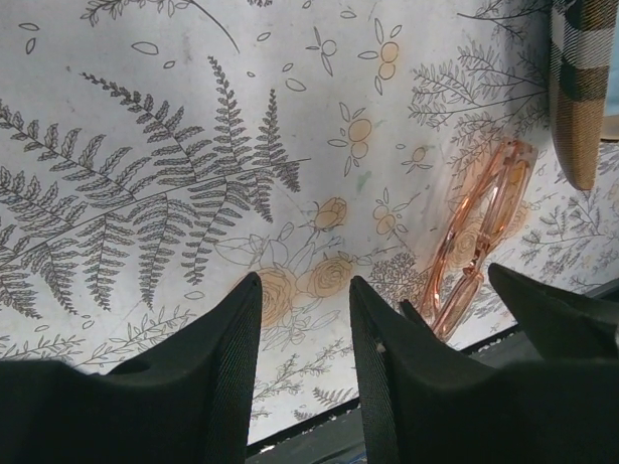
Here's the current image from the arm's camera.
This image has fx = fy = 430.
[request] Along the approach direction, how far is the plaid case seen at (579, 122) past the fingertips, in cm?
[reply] That'd be 9.4 centimetres.
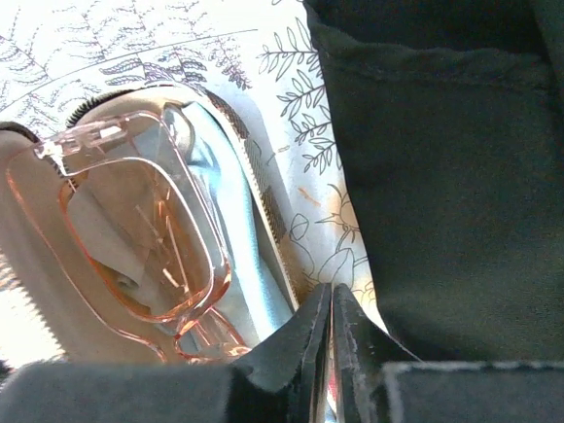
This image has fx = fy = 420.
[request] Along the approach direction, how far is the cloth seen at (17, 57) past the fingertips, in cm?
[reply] That'd be 5.4 centimetres.
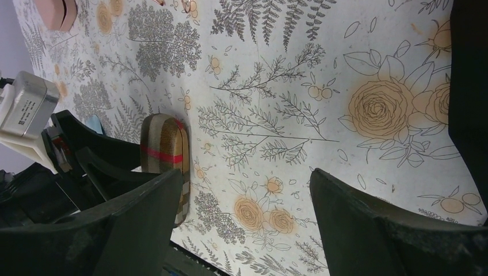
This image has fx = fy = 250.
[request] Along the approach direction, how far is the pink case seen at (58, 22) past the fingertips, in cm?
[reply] That'd be 30.2 centimetres.
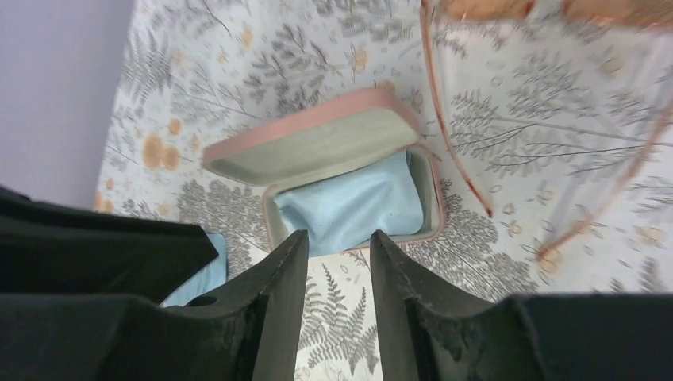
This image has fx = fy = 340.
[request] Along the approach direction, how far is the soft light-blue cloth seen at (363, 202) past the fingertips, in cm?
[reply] That'd be 8.4 centimetres.
